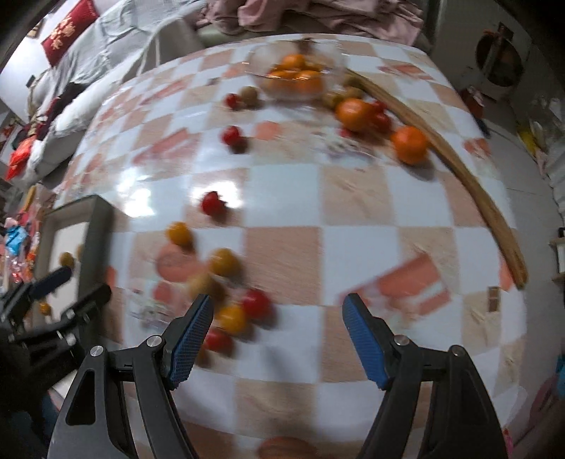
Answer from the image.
The width of the red tomato at <256, 303> is 21 millimetres.
The estimated depth of the red tomato at <256, 303> from the camera is 148 millimetres.
